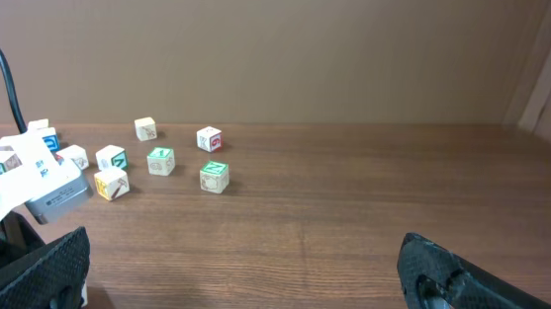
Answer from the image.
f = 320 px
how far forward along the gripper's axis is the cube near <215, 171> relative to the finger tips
29.2 cm
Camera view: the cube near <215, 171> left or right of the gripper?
left
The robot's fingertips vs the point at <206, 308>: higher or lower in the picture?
higher
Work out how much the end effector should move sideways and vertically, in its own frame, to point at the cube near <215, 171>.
left: 4.0 cm, down: 15.4 cm
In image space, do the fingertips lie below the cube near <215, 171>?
yes
